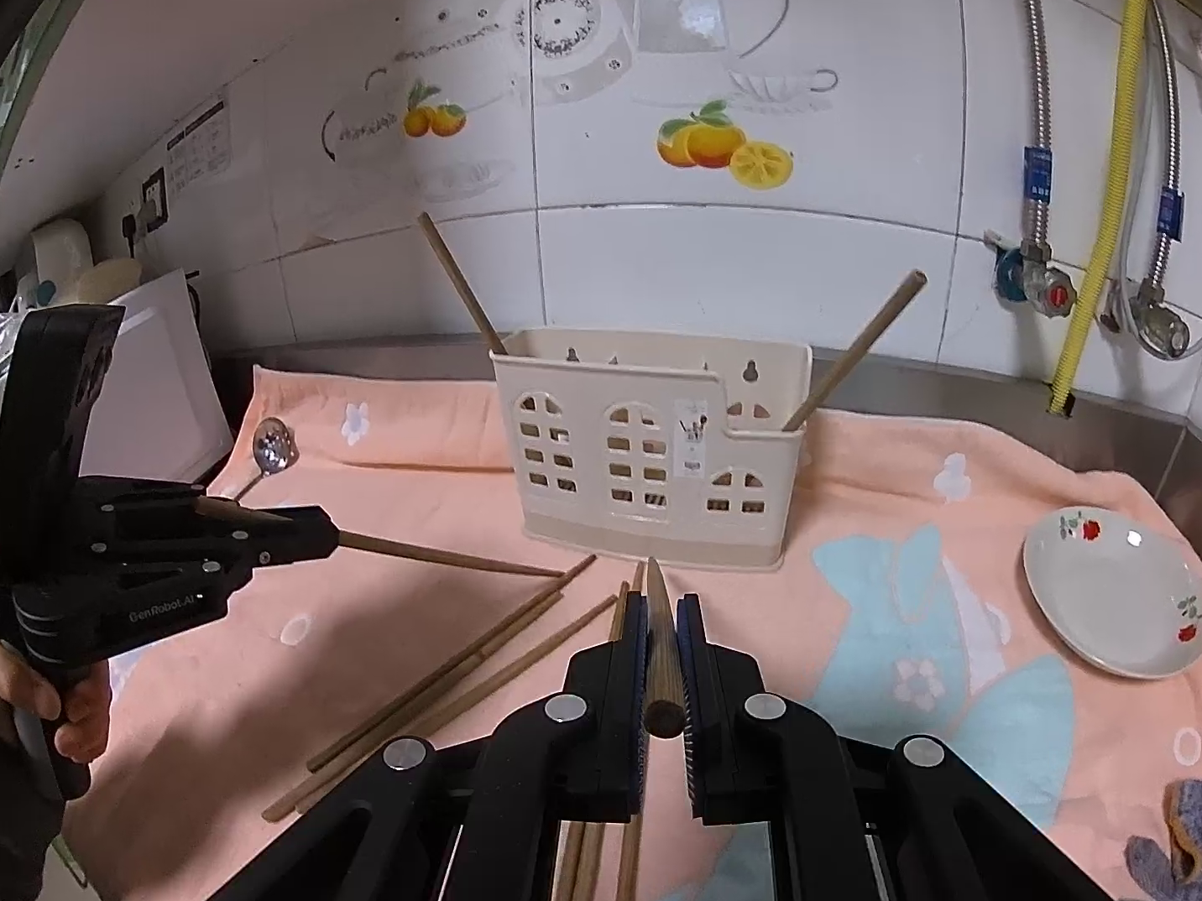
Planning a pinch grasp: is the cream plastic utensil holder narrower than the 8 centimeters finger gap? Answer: nope
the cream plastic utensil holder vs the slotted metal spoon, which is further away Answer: the slotted metal spoon
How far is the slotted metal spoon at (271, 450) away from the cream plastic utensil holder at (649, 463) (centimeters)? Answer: roughly 45 centimeters
